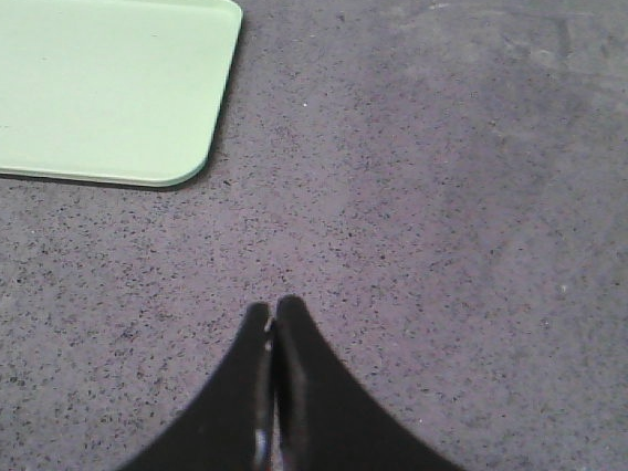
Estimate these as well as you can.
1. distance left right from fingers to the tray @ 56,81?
Approximately 19.2 centimeters left.
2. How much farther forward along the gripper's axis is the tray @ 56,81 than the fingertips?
It's 38.2 centimeters.
